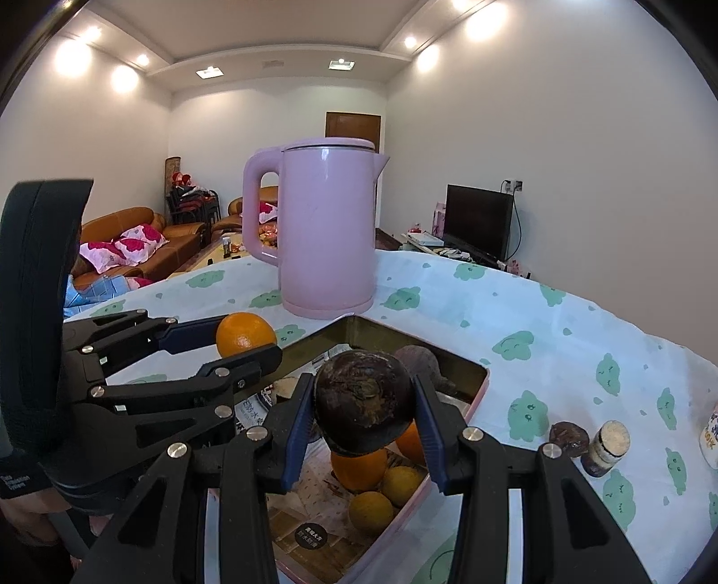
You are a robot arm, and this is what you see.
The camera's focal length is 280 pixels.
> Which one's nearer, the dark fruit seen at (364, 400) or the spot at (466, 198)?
The dark fruit seen at (364, 400)
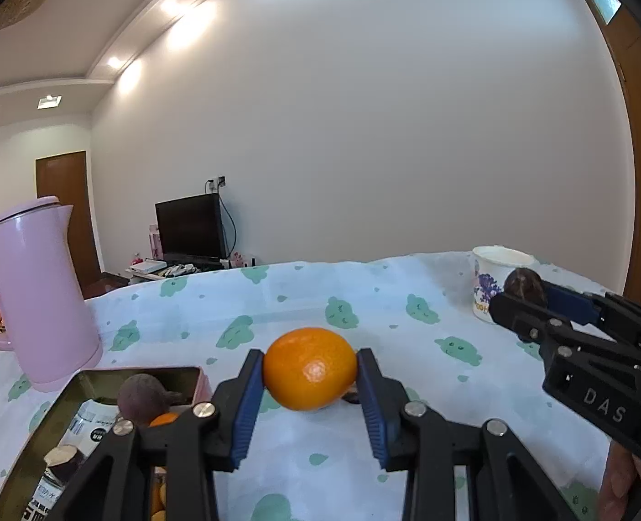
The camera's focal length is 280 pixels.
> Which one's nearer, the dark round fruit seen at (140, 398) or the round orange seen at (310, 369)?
The round orange
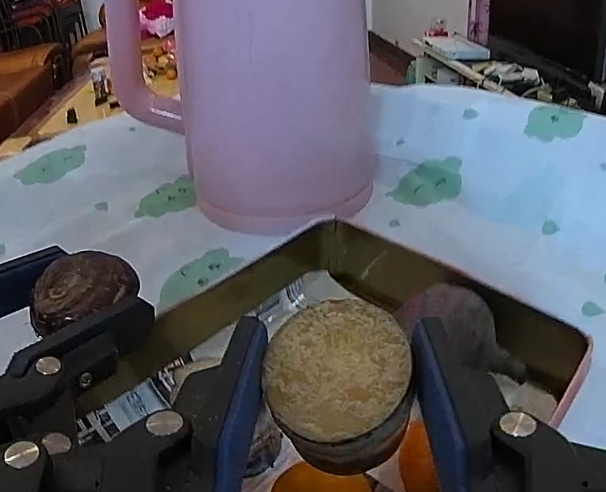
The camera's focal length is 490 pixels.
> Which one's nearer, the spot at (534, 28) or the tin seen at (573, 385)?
The tin seen at (573, 385)
